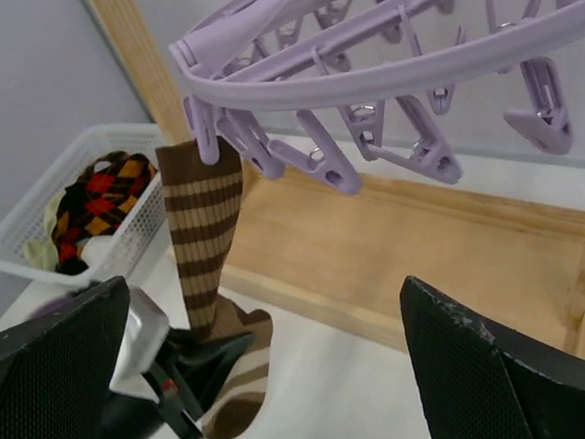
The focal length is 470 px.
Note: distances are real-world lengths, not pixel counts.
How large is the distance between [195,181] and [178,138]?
1.101ft

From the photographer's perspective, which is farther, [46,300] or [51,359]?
[46,300]

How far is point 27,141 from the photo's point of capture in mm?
863

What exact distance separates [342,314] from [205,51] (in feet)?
1.285

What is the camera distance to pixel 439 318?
0.116m

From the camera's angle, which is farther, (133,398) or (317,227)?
(317,227)

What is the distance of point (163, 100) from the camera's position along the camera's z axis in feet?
2.010

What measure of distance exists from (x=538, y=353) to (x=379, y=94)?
6.59 inches

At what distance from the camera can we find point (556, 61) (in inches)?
25.14

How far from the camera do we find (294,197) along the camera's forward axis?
2.640 feet

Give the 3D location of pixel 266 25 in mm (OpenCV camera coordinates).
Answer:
(-17, -126, 306)

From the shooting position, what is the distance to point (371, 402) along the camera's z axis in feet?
1.823

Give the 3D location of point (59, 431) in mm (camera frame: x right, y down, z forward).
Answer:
(-49, 45, 97)

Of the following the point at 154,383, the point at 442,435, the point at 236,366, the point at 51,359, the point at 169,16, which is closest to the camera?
the point at 51,359

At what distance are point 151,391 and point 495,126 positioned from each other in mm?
665

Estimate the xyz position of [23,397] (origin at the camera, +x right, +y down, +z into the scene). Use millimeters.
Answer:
(-48, 32, 82)

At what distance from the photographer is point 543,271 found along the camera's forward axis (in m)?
0.606

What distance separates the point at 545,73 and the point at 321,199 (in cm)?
53.5

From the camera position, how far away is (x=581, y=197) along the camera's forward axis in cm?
67.1

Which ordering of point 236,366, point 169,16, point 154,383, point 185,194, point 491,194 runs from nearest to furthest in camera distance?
point 154,383
point 185,194
point 236,366
point 491,194
point 169,16

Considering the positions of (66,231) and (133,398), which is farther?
(66,231)

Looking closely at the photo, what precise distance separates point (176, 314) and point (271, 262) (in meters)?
0.164

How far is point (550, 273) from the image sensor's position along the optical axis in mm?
601
